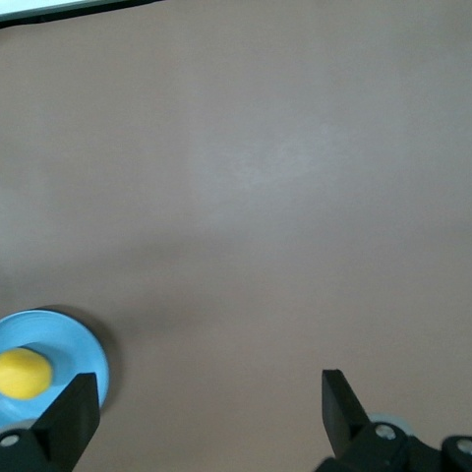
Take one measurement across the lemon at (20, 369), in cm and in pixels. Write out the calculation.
Real size: about 7.0 cm
Edges: (20, 348), (20, 399)
Size in the image = 399 - 348 = 51 px
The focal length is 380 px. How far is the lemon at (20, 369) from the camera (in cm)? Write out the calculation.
Distance from the camera = focal length * real size / size in the image = 380 * 7.0 / 51 = 52.2 cm
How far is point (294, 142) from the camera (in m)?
0.57
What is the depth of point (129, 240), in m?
0.58
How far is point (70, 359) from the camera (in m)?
0.58
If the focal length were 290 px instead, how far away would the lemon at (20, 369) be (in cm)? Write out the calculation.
Distance from the camera = focal length * real size / size in the image = 290 * 7.0 / 51 = 39.8 cm
